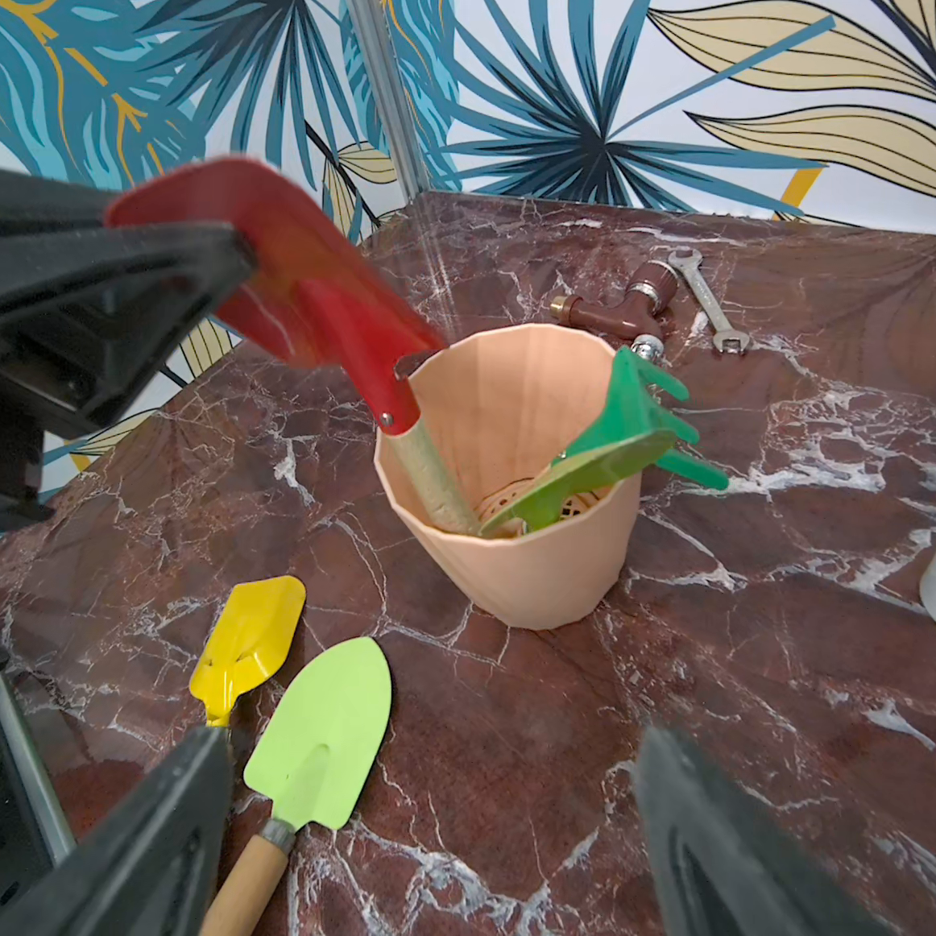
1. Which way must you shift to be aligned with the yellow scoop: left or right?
Relative to the end effector, the yellow scoop falls on the left.
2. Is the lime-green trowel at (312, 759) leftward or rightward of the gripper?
In the photo, the lime-green trowel at (312, 759) is found to the left of the gripper.
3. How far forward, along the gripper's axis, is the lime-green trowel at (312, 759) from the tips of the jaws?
The remaining forward travel before the fingers are even with the lime-green trowel at (312, 759) is 139 mm.
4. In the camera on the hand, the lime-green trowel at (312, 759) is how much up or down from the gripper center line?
The up/down move of the end effector in its own frame that lines it up with the lime-green trowel at (312, 759) is 201 mm down.
